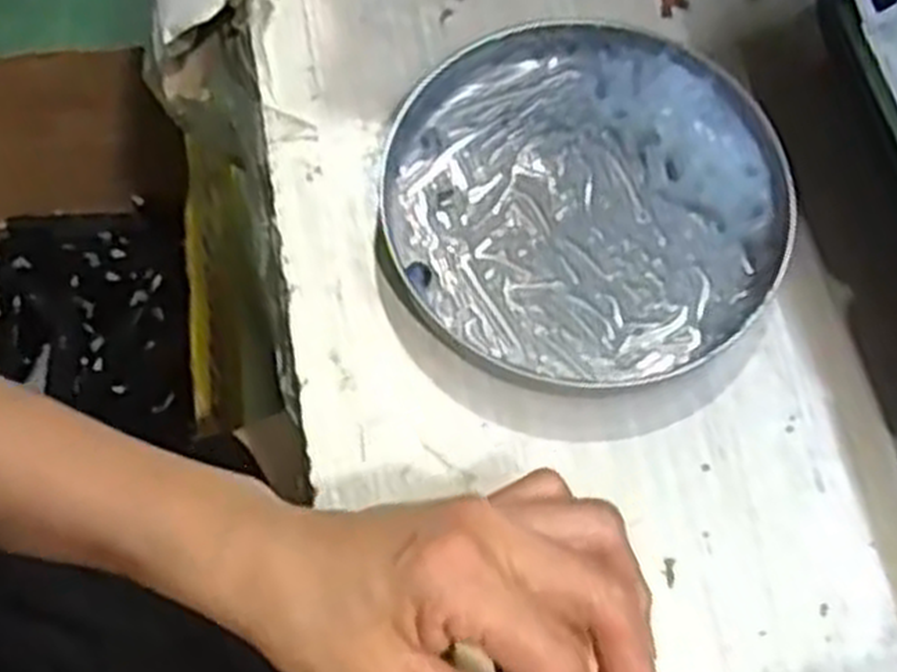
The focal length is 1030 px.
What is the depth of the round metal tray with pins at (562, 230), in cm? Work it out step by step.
Opposite edges: (378, 207), (796, 207)
True size ≈ 15.5 cm
Size in the image = 796 − 378 = 418 px
Depth = focal length × true size / size in the image = 1030 × 15.5 / 418 = 38.2 cm
